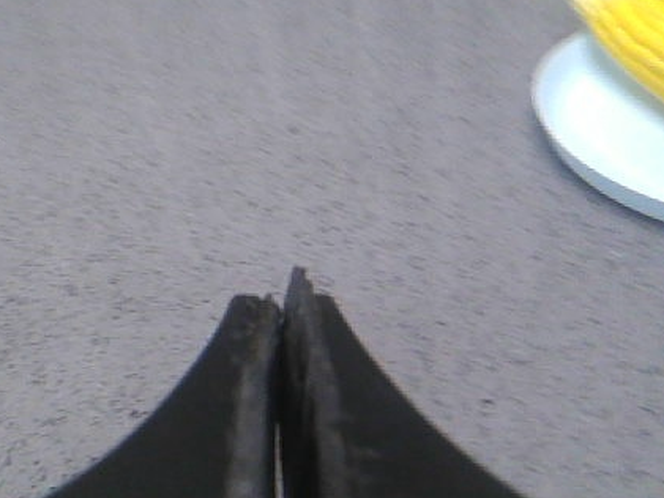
Would you say pixel (327, 114) or pixel (259, 388) is farther from the camera?
pixel (327, 114)
i need the depth for pixel (197, 483)
(Unit: inches)
2.8
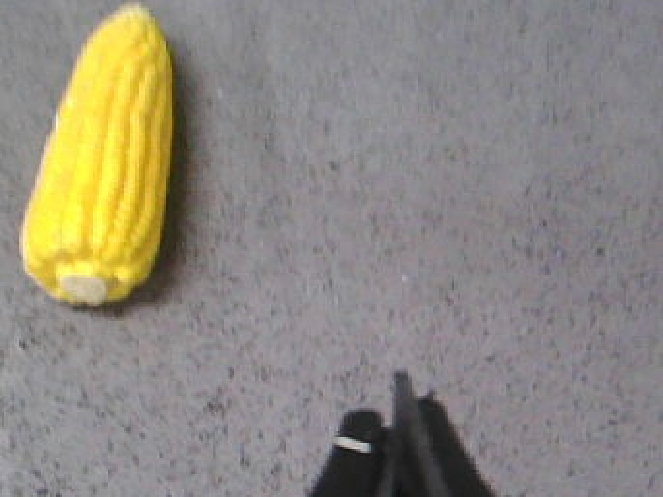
Would you say pixel (435, 401) or pixel (375, 62) is farther from the camera?
pixel (375, 62)
i need the depth for pixel (337, 265)
(Unit: inches)
15.6
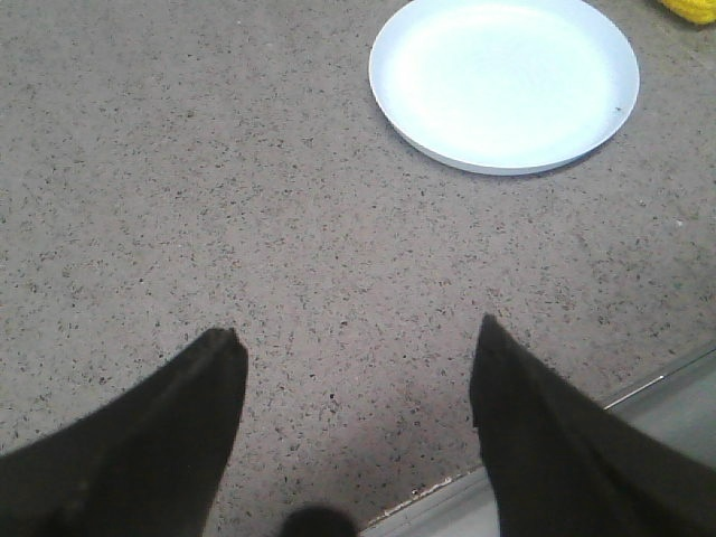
Would you say pixel (62, 336) or pixel (233, 383) is farther from the camera?
pixel (62, 336)
i need the depth for pixel (385, 158)
(Unit: inches)
14.7
